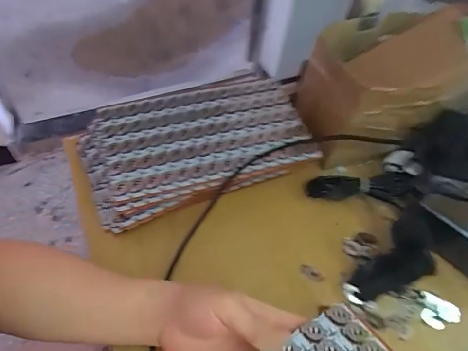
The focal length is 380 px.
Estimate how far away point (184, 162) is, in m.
0.46
